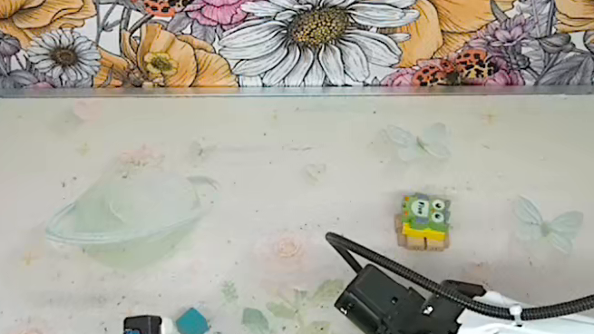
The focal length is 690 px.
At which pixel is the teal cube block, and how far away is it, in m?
(192, 323), 0.934 m
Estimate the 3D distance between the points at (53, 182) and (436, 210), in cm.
60.6
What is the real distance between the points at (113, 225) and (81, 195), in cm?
8.2
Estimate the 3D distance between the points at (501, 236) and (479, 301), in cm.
45.2
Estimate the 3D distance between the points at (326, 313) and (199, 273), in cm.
19.3
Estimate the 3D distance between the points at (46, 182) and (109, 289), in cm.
23.8
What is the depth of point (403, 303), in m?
0.706
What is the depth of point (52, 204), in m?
1.085
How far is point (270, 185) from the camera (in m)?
1.120
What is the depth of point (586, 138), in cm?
119.1
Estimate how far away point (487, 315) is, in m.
0.591
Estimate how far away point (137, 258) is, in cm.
102.1
